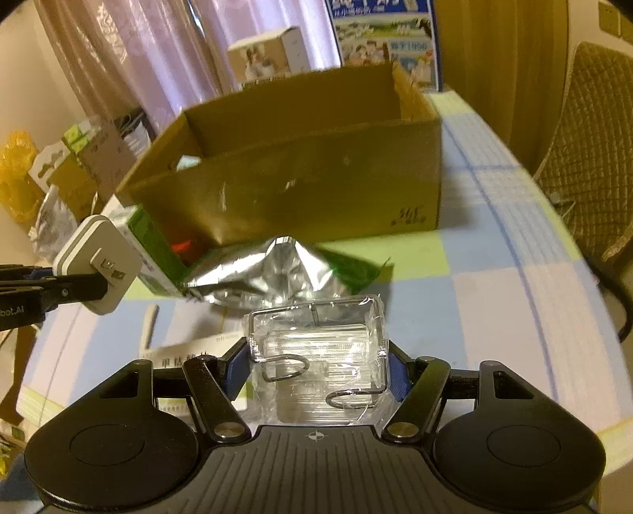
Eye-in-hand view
Input: Could you check if pixel (73, 315) is closer to the camera than 20 cm?
Output: No.
Input: Give me the direct distance from pixel (88, 119) to pixel (497, 87).
Output: The actual distance between pixel (88, 119) and pixel (497, 87) is close to 175.2 cm.
Input: how far between pixel (100, 282) and pixel (267, 369)
Output: Measured in 3D, the distance from pixel (100, 282) to pixel (267, 369) is 14.2 cm.
Input: Depth check: is pixel (258, 285) in front of pixel (100, 282) from the camera's point of view?
Output: No.
